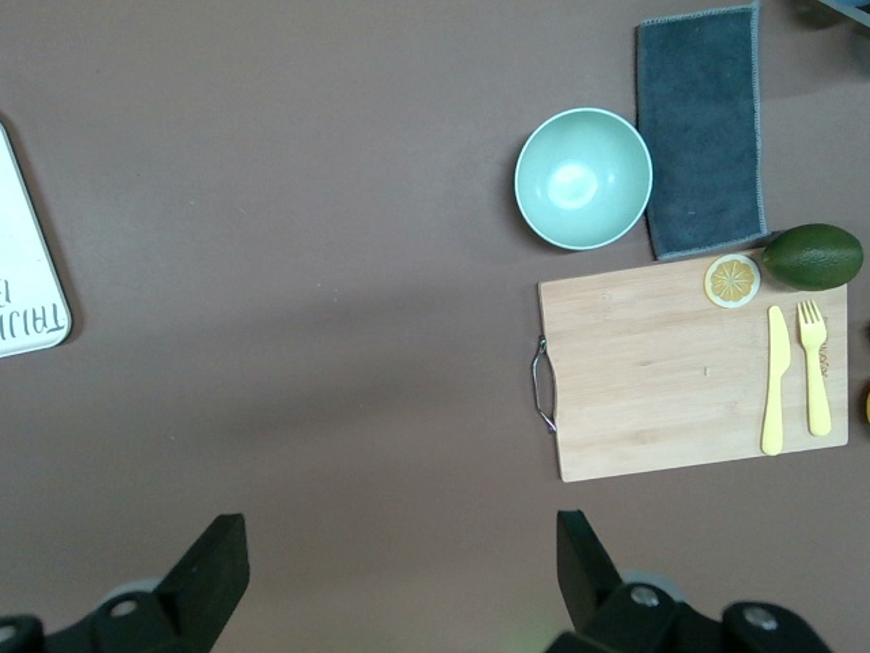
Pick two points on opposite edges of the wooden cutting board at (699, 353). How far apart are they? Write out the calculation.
Actual span ≈ 23.7 cm
Endpoints: (687, 259), (714, 462)
Span in pixels = √((714 - 687)² + (462 - 259)²) = 205 px
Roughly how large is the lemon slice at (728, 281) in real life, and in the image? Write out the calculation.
Actual span ≈ 6.0 cm
Endpoints: (704, 281), (760, 281)
Span in pixels = 760 - 704 = 56 px
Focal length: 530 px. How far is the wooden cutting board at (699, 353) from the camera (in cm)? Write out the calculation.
Distance = focal length · actual span / span in pixels = 530 · 23.7 / 205 = 61.3 cm
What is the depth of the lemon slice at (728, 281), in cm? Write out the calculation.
Distance = focal length · actual span / span in pixels = 530 · 6.0 / 56 = 56.8 cm
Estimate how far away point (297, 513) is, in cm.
63.8
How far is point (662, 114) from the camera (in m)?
0.541
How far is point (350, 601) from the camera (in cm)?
66.1
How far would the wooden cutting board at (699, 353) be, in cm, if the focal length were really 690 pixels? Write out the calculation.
Distance = focal length · actual span / span in pixels = 690 · 23.7 / 205 = 79.8 cm
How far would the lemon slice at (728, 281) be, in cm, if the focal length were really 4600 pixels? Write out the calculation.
Distance = focal length · actual span / span in pixels = 4600 · 6.0 / 56 = 492.9 cm
